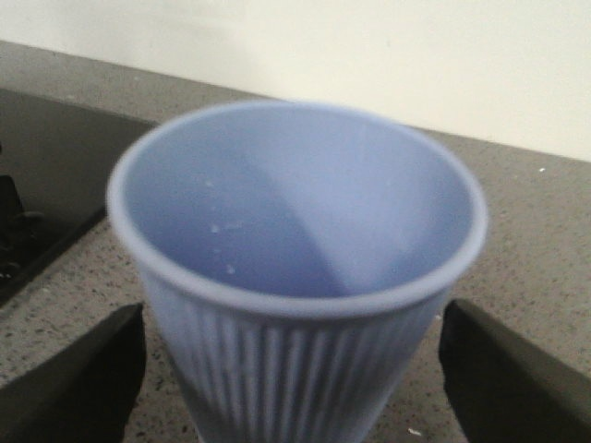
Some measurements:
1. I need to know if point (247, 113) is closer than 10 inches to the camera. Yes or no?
yes
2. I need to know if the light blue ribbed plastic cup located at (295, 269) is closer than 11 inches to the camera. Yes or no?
yes
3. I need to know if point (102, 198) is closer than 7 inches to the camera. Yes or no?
no
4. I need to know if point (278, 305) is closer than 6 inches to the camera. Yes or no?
yes
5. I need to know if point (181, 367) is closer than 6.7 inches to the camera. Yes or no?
yes
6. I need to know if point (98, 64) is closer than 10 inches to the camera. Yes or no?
no
